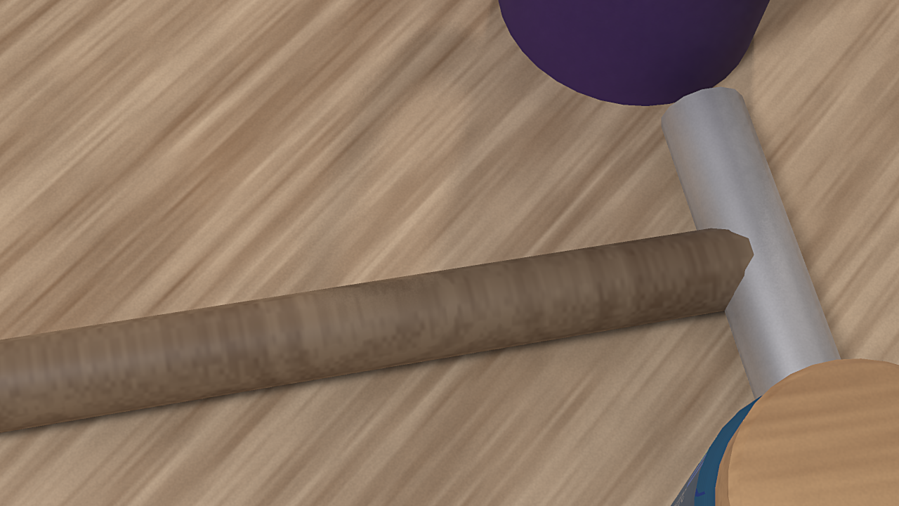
- Please determine how far apart point (588, 89) and the hammer at (468, 302) are.
[1] 0.19 m
[2] 0.63 m
[3] 0.34 m
[4] 0.10 m
- 4
- Tell me the distance from the viewpoint to the hammer at (468, 302).
[1] 0.21 m
[2] 0.10 m
[3] 0.45 m
- 3
- Figure out whether point (95, 424) or point (641, 97) is nearer the camera.
[1] point (95, 424)
[2] point (641, 97)
- 1
- How far is point (428, 335) away from point (95, 424)?
[1] 0.10 m
[2] 0.07 m
- 1
- I'm wondering how far point (331, 355) is from point (742, 330).
[1] 0.19 m
[2] 0.12 m
- 2
